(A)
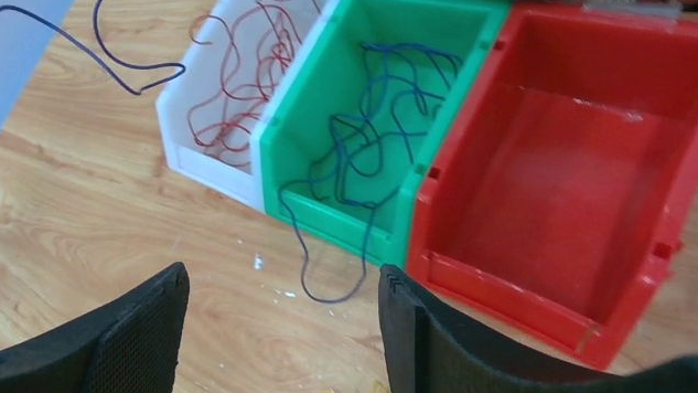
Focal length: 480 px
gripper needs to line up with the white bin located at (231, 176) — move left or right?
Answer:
left
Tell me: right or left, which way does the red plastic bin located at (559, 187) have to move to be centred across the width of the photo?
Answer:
left
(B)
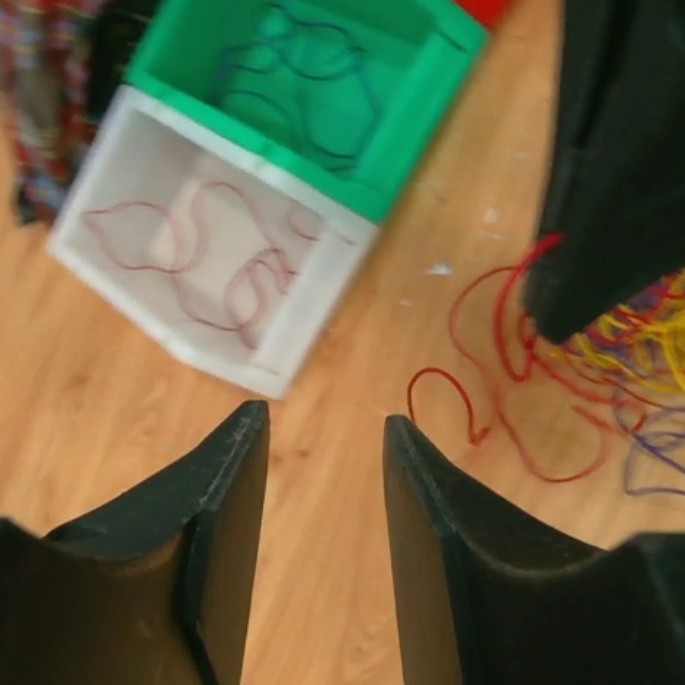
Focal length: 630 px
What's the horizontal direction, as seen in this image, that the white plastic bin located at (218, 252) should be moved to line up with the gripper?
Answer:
right
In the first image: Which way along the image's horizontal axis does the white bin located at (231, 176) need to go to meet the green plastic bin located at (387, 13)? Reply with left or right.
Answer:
right
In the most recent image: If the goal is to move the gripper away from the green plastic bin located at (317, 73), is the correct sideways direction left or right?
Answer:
right
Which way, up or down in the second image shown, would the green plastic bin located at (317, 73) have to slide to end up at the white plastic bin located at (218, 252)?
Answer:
down
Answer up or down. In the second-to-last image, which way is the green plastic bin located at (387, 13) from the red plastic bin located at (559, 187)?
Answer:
up
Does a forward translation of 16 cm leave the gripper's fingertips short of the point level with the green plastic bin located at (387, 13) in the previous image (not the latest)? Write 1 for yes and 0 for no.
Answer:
1
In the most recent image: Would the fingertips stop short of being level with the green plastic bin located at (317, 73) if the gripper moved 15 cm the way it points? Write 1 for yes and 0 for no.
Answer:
1
